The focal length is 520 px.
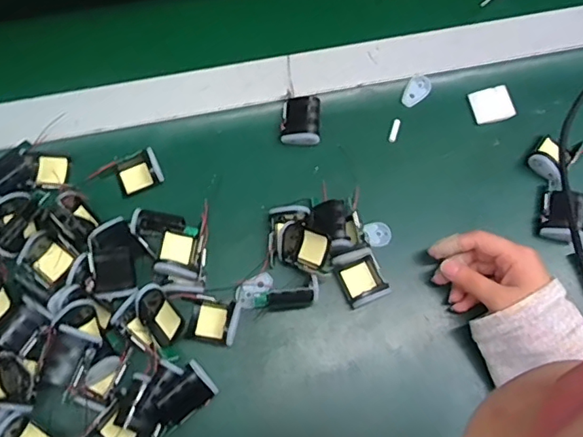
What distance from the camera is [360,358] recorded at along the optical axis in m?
0.439

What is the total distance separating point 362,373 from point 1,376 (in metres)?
0.287

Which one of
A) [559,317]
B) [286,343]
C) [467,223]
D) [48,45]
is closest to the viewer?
[559,317]

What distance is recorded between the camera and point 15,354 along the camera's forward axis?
16.29 inches

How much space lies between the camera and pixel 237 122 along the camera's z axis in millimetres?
499

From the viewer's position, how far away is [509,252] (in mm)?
407

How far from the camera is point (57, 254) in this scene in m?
0.456

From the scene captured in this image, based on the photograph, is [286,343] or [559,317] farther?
[286,343]

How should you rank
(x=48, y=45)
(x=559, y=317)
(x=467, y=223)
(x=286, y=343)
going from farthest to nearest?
(x=48, y=45) → (x=467, y=223) → (x=286, y=343) → (x=559, y=317)

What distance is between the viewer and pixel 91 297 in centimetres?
42.0

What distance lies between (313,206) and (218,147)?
108mm

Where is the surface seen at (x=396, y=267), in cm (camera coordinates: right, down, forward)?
(9.3, 4.4, 46.0)

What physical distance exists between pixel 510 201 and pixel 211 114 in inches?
11.79

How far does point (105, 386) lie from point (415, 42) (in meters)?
0.431

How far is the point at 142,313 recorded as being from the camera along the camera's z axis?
1.408 feet

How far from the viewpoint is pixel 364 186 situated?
48.3cm

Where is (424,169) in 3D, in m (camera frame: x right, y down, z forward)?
(0.129, -0.048, 0.502)

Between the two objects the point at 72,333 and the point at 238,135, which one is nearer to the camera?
the point at 72,333

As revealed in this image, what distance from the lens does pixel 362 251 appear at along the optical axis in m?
0.445

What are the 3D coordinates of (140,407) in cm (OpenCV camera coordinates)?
(-11.4, 14.2, 39.0)

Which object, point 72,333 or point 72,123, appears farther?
point 72,123

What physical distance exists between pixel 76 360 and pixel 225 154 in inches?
8.68

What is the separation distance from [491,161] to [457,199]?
53mm
